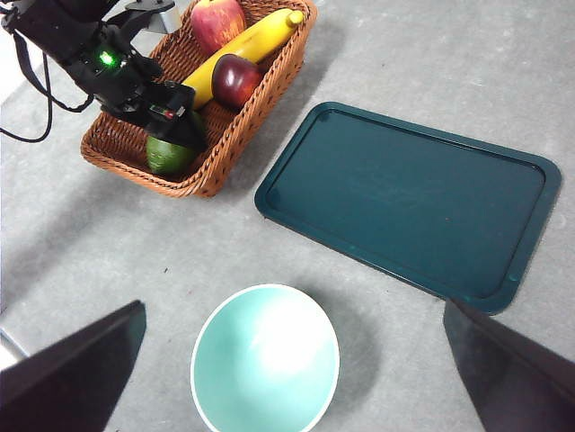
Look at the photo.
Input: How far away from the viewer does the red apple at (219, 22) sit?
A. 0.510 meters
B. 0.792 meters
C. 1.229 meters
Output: A
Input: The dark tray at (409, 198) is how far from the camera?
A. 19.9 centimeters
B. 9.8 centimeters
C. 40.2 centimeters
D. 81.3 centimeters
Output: C
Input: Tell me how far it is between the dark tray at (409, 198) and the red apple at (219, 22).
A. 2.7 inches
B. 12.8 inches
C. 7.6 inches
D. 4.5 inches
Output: B
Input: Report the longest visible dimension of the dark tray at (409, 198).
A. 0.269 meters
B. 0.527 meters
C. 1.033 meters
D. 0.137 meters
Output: A
